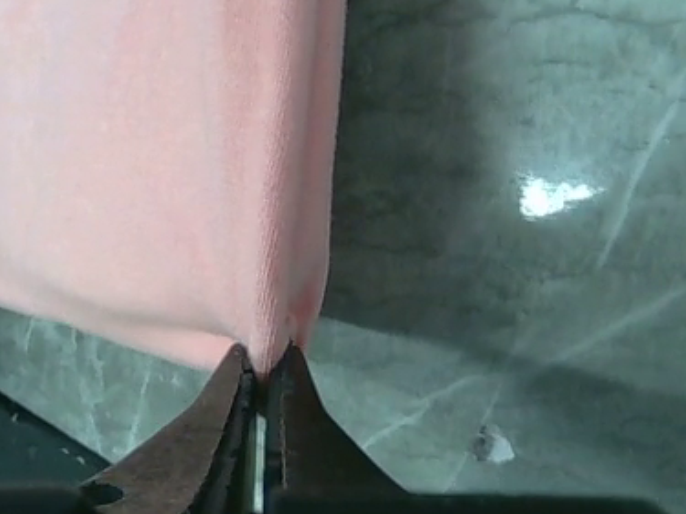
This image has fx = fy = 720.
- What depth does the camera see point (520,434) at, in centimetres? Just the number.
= 15.6
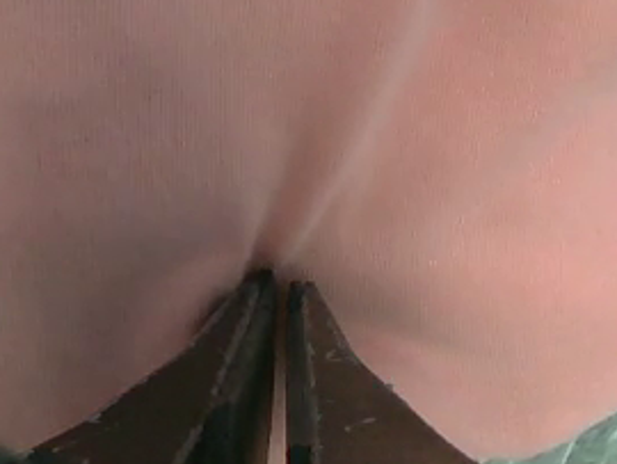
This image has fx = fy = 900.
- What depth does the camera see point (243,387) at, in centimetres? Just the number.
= 9.7
